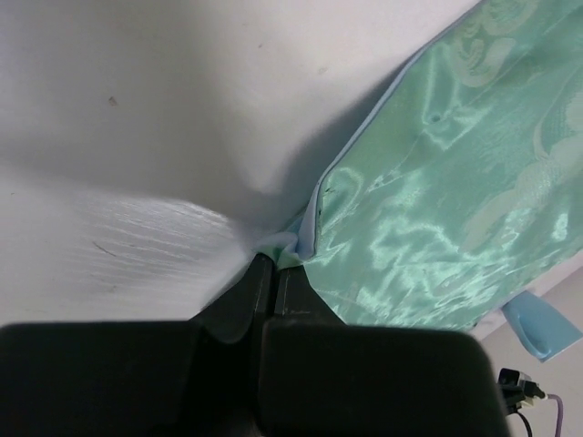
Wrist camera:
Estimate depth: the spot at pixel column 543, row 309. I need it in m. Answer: Somewhere near 0.606 m.
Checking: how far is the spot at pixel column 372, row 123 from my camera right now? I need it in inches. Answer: Estimated at 5.5 in.
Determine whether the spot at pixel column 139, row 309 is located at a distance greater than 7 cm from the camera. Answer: Yes.
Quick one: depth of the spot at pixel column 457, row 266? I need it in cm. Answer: Roughly 29.8 cm.
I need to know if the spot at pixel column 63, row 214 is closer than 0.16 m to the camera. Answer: Yes.
